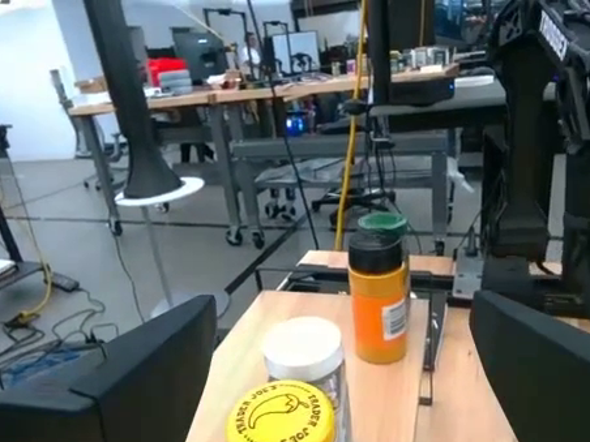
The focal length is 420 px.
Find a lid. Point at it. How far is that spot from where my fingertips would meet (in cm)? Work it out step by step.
Where the fingertips would meet: pixel (350, 313), depth ≈ 11.0 cm
Lid: pixel (279, 421), depth ≈ 18.4 cm
Ahead = object depth − fingertip depth = 18.4 − 11.0 = 7.4 cm
Right of the fingertips ≈ -2.4 cm
Down from the fingertips ≈ 6.1 cm
Distance = √(ahead² + right² + down²) = √(7.4² + (-2.4)² + 6.1²) = 9.9 cm
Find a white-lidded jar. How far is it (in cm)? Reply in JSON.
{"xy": [303, 340], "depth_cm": 24.1}
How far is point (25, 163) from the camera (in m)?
5.49
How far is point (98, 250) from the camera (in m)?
3.09
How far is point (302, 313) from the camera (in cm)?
46.2
